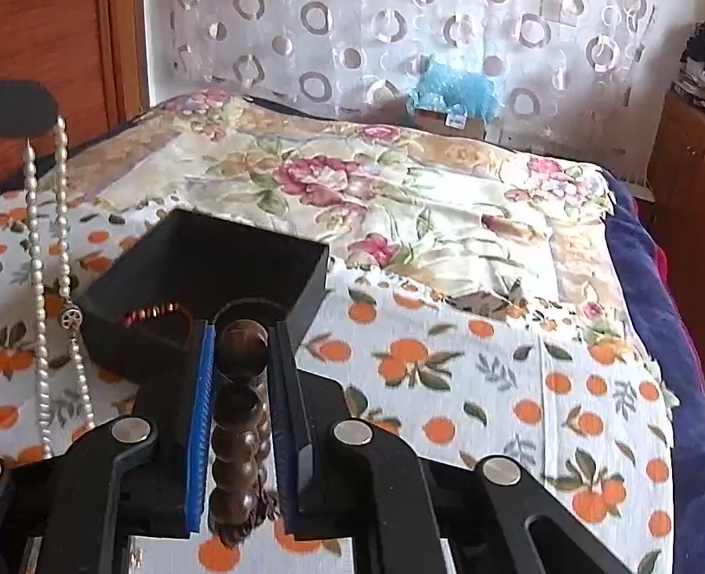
[INFO] camera range to the spot at pixel (615, 12): 1.546 m
[INFO] the spot at pixel (159, 239)-the spot at pixel (105, 89) closer to camera: the spot at pixel (159, 239)
[INFO] distance between the spot at pixel (223, 188) and the spot at pixel (181, 473): 1.071 m
[INFO] 3D dist the spot at pixel (615, 12) to the spot at pixel (105, 89): 1.967 m
[INFO] nearer to lens (the spot at pixel (470, 359) / the spot at pixel (223, 188)): the spot at pixel (470, 359)
[INFO] 3D distance between the spot at pixel (470, 359) and the spot at pixel (34, 74): 1.175 m
